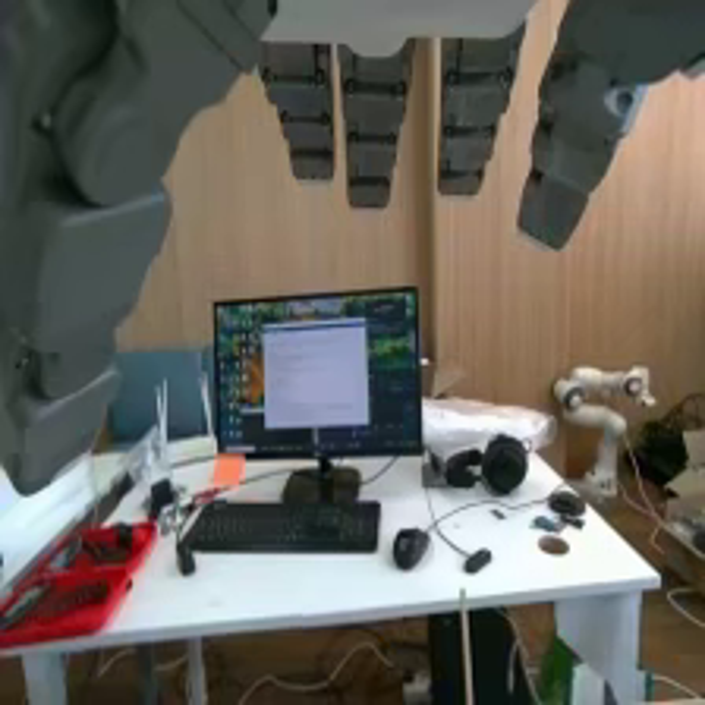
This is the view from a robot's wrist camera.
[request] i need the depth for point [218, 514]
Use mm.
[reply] 1059 millimeters.
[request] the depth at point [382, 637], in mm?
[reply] 1778 millimeters.
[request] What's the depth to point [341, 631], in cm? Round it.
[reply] 182 centimeters.
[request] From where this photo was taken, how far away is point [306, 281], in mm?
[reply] 2821 millimeters.
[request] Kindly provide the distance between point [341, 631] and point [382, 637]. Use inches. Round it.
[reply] 7 inches.
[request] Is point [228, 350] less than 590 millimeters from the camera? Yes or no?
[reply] No.
